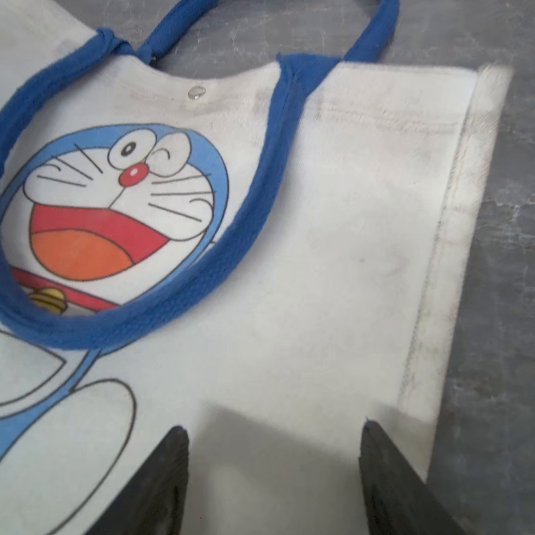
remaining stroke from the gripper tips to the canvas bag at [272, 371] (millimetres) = 25
